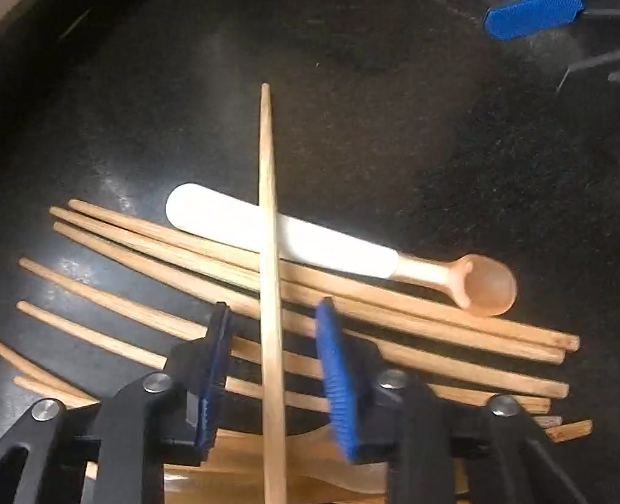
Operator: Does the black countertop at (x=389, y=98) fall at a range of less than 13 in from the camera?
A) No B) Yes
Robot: B
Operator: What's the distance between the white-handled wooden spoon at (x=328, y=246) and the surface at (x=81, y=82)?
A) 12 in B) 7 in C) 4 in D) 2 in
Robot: B
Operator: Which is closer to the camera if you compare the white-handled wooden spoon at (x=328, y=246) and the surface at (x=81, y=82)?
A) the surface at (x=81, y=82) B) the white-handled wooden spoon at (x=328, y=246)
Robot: B
